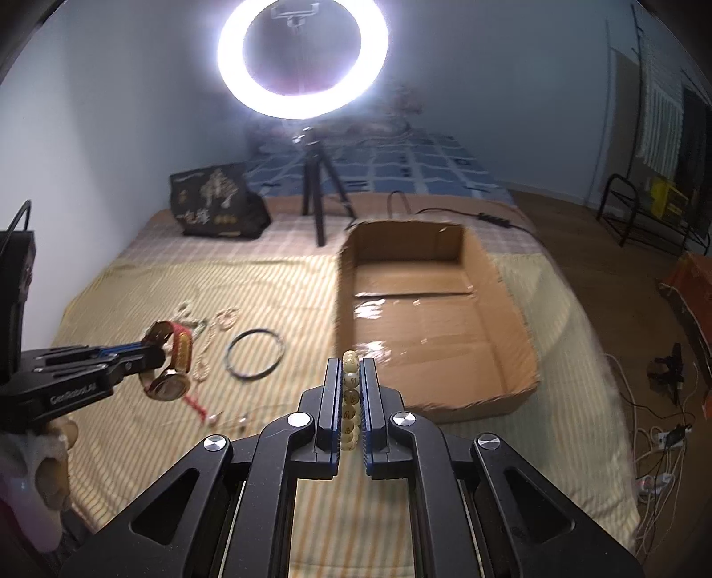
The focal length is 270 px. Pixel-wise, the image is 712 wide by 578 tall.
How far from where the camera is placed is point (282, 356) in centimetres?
29.3

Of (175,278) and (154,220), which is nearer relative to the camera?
(175,278)

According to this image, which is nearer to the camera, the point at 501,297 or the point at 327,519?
the point at 327,519

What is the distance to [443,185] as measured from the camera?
0.688m

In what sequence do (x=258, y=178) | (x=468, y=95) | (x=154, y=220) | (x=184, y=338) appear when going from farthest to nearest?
1. (x=468, y=95)
2. (x=258, y=178)
3. (x=154, y=220)
4. (x=184, y=338)

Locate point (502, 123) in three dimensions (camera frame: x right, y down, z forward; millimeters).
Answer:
(925, -1046, 1239)

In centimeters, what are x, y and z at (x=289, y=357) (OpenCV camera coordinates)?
(-6.7, 6.8, 29.3)

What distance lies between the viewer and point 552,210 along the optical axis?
129.5 centimetres

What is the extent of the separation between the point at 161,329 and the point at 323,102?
15.12 inches

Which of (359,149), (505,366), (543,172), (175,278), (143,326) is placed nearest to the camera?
(505,366)

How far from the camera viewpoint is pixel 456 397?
23.6 centimetres

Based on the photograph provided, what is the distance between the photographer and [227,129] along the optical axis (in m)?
0.914

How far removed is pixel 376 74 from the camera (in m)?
0.307

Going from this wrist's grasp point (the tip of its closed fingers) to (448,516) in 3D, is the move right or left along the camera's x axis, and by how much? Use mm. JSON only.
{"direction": "right", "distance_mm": 20}

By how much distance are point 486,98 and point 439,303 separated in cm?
158.7

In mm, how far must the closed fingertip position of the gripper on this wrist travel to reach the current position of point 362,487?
137

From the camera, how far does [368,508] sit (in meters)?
0.173

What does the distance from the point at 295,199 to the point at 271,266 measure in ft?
0.880

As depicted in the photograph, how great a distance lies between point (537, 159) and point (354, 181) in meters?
1.467

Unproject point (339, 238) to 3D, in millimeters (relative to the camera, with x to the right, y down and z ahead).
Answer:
(-19, -101, 475)

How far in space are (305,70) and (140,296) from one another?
0.469 meters

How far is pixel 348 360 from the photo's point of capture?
5.04 inches

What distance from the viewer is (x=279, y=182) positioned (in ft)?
2.475

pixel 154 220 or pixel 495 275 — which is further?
pixel 154 220

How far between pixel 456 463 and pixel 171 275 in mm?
521

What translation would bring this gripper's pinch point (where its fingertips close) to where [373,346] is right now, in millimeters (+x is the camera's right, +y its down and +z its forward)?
(24, 18, 162)

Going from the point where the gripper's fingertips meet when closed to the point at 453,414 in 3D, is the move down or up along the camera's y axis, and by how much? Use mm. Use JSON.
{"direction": "down", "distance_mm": 58}
